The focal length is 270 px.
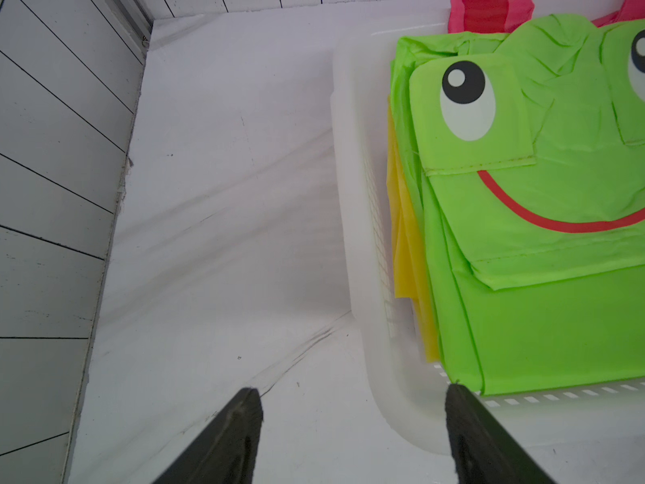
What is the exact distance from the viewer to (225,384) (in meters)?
0.23

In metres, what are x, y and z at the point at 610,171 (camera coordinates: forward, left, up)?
(0.153, -0.176, 0.040)

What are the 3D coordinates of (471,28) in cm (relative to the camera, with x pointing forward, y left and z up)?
(19.4, -11.1, 14.9)

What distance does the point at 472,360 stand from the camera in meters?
0.14

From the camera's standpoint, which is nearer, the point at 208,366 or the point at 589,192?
the point at 589,192

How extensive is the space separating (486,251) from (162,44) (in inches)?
17.69

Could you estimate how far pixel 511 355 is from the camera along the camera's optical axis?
0.13 metres

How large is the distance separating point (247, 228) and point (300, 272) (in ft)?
0.23

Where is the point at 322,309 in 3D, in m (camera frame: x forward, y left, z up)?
(0.241, -0.001, -0.056)

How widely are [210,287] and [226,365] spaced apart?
0.07m

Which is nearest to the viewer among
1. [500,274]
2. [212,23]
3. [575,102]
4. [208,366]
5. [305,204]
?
[500,274]

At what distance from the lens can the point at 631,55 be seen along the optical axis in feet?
0.54

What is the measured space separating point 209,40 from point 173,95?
9.0 centimetres

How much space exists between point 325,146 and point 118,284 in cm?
24.0

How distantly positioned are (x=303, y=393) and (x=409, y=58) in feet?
0.82

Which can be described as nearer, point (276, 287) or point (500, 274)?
point (500, 274)

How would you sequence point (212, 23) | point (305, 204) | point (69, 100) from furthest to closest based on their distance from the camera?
point (212, 23)
point (69, 100)
point (305, 204)

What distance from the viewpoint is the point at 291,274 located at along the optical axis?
0.25 m

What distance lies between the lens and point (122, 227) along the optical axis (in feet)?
0.95

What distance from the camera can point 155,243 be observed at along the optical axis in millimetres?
279

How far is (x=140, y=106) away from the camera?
1.113ft

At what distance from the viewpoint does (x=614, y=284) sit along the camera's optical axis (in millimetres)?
138

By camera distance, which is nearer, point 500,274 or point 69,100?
point 500,274
